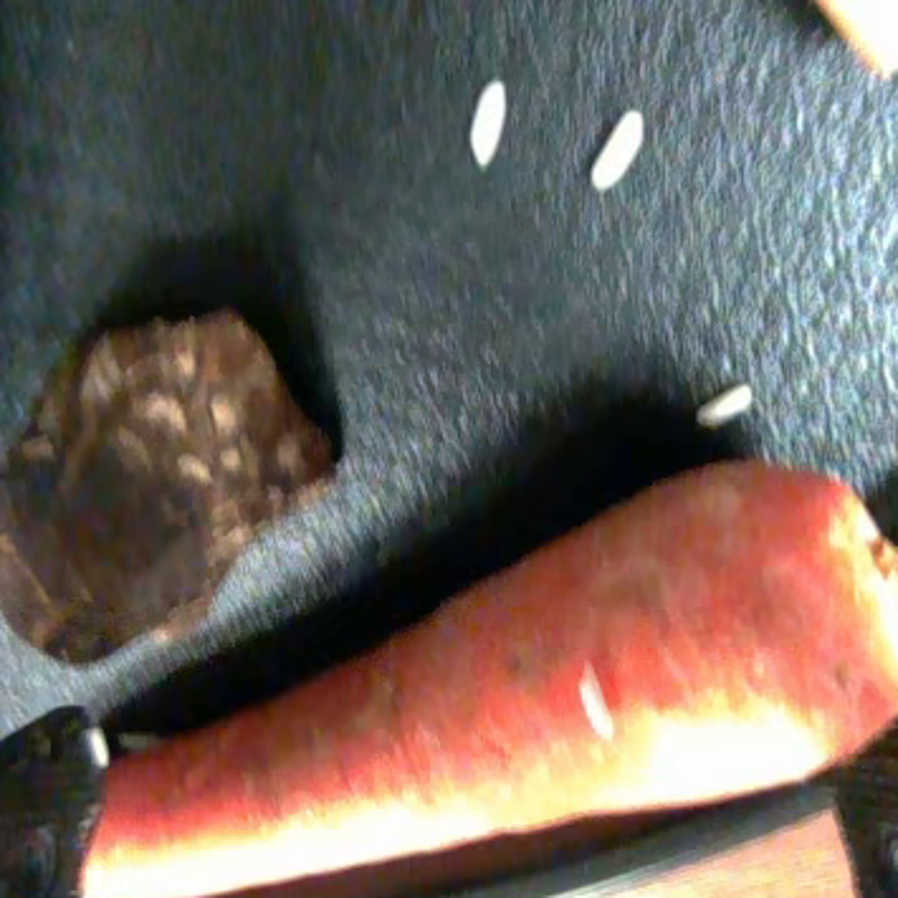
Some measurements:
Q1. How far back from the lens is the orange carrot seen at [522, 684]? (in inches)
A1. 3.3

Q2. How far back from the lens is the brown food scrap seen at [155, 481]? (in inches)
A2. 3.1

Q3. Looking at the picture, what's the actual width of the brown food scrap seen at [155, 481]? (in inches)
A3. 1.0

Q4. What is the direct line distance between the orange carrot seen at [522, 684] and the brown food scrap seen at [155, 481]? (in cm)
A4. 4.1

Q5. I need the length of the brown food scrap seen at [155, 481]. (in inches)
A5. 1.5

